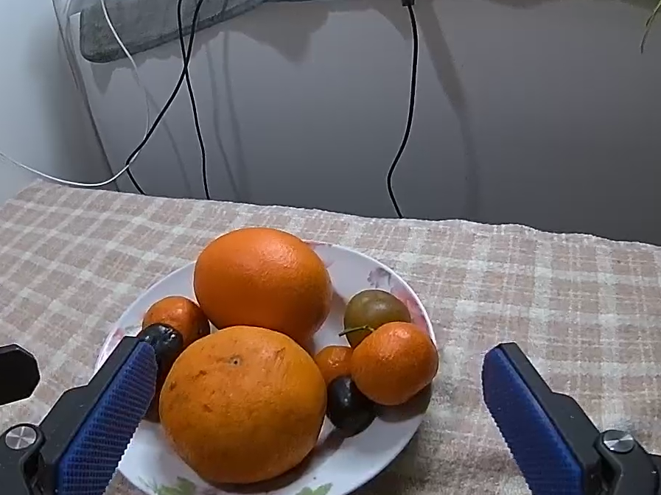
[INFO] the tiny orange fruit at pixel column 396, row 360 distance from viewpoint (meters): 0.17
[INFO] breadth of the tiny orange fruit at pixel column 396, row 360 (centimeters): 4
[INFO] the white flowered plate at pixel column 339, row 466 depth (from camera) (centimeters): 17
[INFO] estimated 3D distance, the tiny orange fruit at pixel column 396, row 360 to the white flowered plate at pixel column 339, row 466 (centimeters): 5
